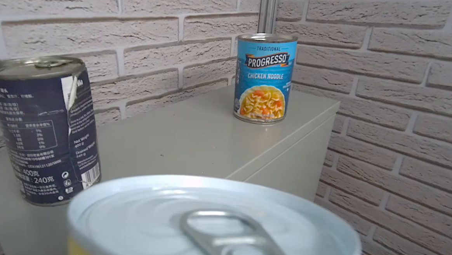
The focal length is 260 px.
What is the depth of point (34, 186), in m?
0.223
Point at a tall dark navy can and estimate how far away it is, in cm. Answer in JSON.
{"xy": [42, 96], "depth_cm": 19.6}
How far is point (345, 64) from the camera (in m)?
0.594
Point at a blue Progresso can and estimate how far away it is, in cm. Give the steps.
Pixel: (267, 52)
Edge pixels: (235, 76), (291, 80)
Size in the image = √((291 - 235)² + (80 - 76)²) = 56 px
True size ≈ 8.0 cm
Depth = focal length · true size / size in the image = 260 · 8.0 / 56 = 37.1 cm
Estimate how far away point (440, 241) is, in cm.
55.6
